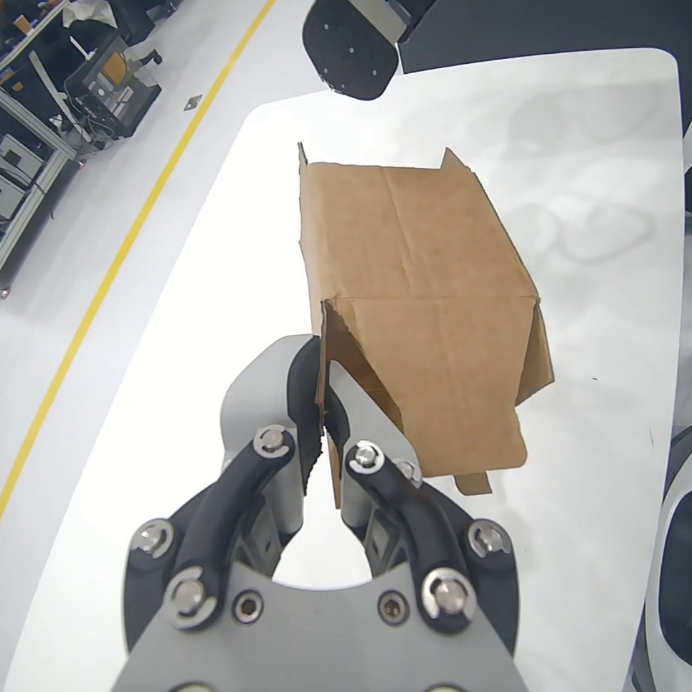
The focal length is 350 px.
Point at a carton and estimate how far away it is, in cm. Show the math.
Position in the image: (424, 295)
Edge pixels: (315, 332), (537, 293)
Span in the image = √((537 − 315)² + (332 − 293)²) = 225 px
Actual span ≈ 8.6 cm
Depth = focal length × actual span / span in the image = 350 × 8.6 / 225 = 13.4 cm
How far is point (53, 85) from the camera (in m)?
2.081
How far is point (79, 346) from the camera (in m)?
1.709
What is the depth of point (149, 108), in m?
2.349
